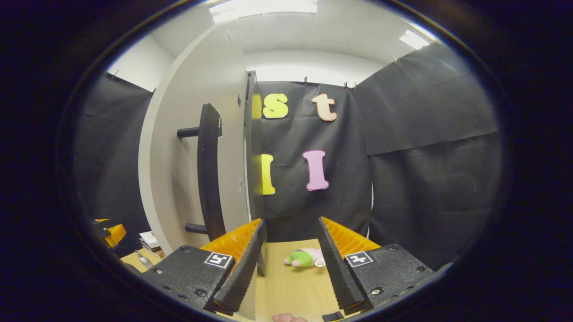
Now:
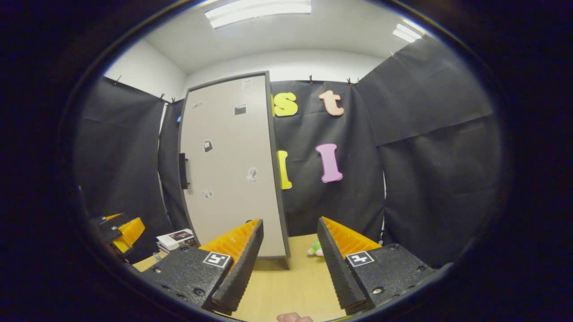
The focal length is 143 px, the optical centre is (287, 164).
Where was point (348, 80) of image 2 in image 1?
[345, 84]
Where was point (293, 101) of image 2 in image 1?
[284, 103]
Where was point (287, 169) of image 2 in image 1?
[271, 174]
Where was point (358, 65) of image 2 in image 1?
[357, 69]
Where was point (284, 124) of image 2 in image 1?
[272, 126]
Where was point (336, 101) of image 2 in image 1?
[330, 105]
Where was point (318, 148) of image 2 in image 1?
[305, 154]
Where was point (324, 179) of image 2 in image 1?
[309, 186]
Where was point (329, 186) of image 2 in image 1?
[314, 194]
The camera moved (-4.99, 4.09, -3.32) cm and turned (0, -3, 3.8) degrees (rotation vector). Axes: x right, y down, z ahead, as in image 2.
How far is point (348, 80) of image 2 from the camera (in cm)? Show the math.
Match in image 1: (345, 84)
Lens distortion: too large to triangulate
Depth by eye: about 103.3 cm
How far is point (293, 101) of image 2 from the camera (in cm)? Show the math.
Match in image 1: (284, 103)
Lens distortion: too large to triangulate
Depth by eye: about 103.2 cm
